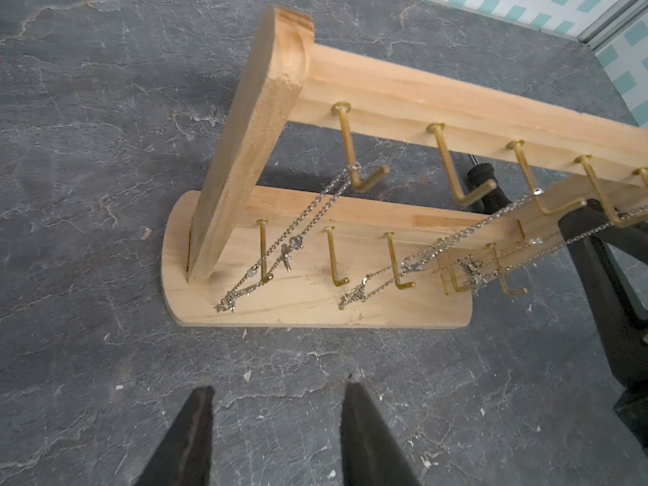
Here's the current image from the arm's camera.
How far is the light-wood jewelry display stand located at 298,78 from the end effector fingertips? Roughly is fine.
~9 centimeters.
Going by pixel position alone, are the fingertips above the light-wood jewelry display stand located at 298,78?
No.
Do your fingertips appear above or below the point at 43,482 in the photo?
In the photo, the fingertips are above the point at 43,482.
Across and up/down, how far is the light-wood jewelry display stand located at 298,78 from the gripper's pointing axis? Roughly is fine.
1 centimeter to the right and 6 centimeters up.
